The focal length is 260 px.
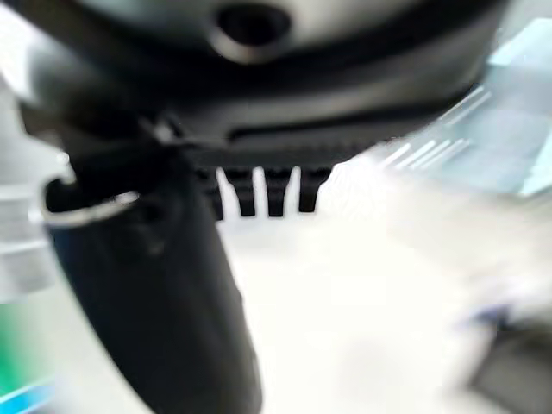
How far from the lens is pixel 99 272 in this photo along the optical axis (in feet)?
0.209

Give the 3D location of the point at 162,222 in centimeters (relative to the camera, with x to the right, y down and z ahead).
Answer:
(-2.9, 0.2, 6.6)

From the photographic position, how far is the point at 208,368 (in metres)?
0.083

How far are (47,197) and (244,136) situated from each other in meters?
0.051

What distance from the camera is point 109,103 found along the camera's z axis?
0.056 metres

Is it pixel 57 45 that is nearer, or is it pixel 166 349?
pixel 57 45

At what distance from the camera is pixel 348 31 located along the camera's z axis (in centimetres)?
5.3

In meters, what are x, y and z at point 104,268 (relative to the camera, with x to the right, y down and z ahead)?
(-0.042, 0.013, 0.064)

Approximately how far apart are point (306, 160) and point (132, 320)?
6.4 centimetres

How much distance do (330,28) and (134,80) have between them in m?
0.042

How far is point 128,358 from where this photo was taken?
0.067 metres

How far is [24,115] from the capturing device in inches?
2.23

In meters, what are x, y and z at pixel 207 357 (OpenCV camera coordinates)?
(-0.021, 0.044, 0.081)

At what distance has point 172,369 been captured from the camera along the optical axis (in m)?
0.075

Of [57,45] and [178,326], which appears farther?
[178,326]

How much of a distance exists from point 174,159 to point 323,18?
45mm

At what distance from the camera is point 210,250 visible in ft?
0.253

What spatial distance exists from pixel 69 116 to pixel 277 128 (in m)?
0.046

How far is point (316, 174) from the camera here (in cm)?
12.7
